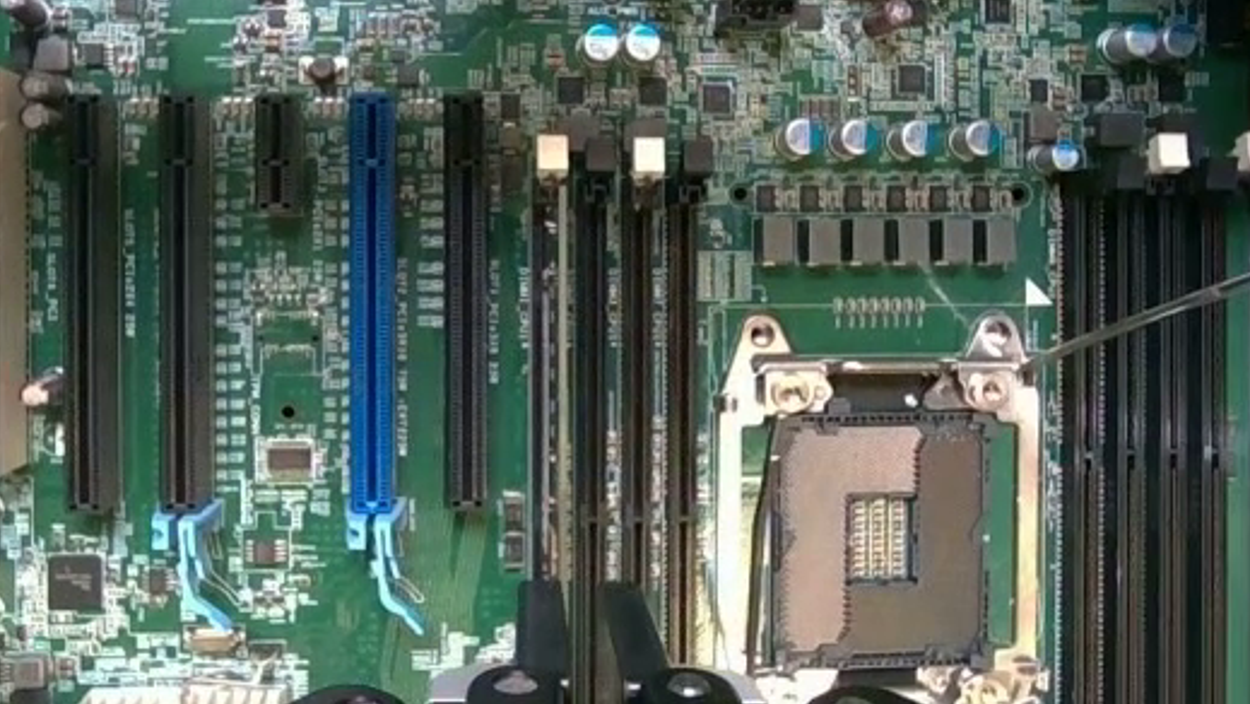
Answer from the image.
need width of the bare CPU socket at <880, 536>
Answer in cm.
4.9 centimeters.
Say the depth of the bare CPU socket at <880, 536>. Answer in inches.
8.6 inches.
